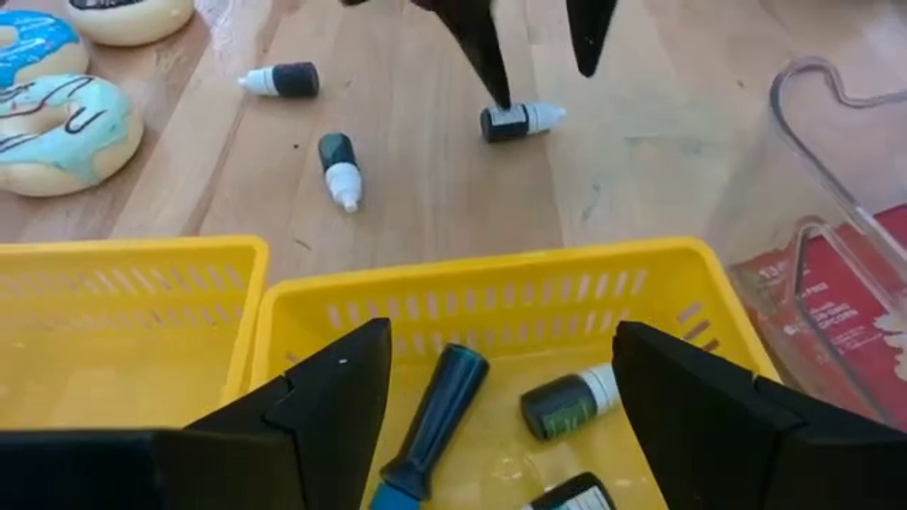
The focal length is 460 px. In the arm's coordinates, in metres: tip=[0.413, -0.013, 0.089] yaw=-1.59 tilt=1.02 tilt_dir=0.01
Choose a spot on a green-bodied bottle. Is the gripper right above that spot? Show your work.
Green-bodied bottle: at (567, 404)
Where the gripper would land: (491, 440)
Gap right in the image ~ 0.027 m
Gap up in the image ~ 0.008 m
Image right, in the arm's axes = (cos(yaw), sin(yaw)) = (cos(-1.59), sin(-1.59)) = (-0.019, -1.000)
Image up, in the arm's axes = (-sin(yaw), cos(yaw)) = (1.000, -0.019)
Move = gap right * image right + gap up * image up = 0.027 * (-0.019, -1.000) + 0.008 * (1.000, -0.019) = (0.007, -0.027) m
Goal = tip + move = (0.413, -0.013) + (0.007, -0.027) = (0.420, -0.040) m
Distance to move = sqrt(0.007**2 + (-0.027)**2) = 0.028 m
Lined up (within 0.02 m)? 0.028 >= 0.02, so no
